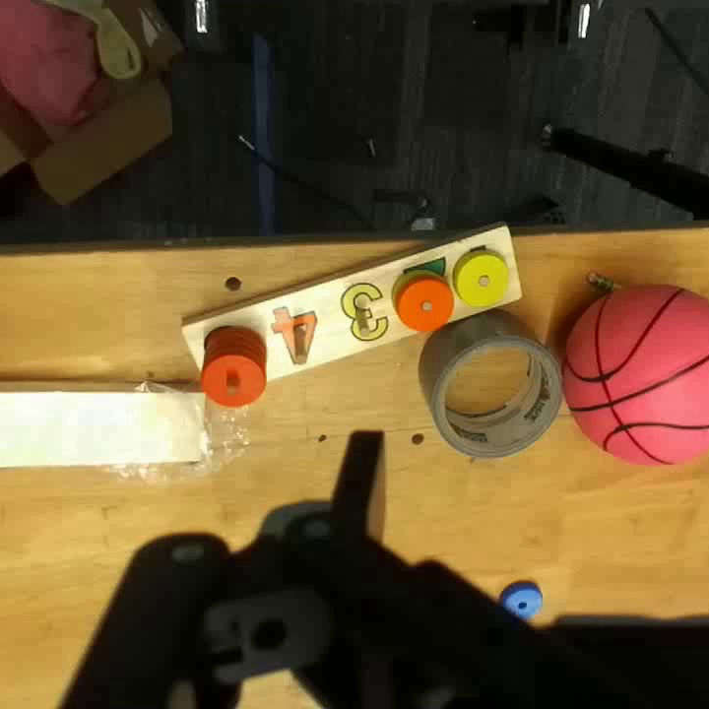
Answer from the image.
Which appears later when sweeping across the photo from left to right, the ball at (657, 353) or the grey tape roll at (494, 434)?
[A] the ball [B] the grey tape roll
[A] the ball

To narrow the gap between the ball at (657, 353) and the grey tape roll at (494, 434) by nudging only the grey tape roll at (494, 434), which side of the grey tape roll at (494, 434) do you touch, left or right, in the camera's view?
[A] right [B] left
[B] left

